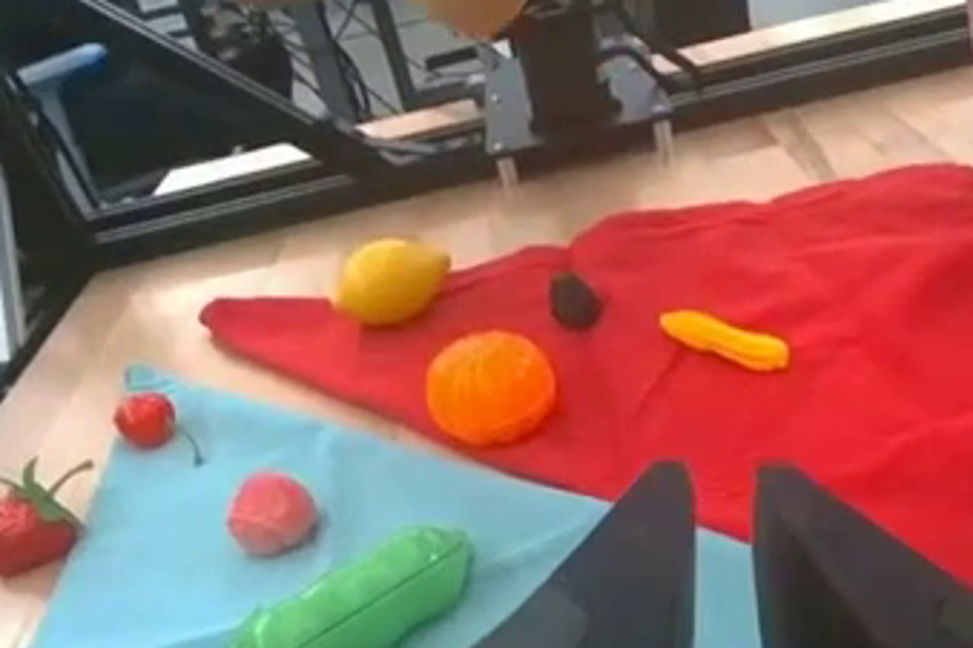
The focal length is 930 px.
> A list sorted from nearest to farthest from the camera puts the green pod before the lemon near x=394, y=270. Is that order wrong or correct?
Correct
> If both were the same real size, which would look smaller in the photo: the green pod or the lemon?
The lemon
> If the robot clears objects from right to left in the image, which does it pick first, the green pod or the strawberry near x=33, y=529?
The green pod
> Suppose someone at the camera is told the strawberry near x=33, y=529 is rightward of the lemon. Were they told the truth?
No
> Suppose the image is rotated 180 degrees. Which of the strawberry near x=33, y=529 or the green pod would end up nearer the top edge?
The green pod
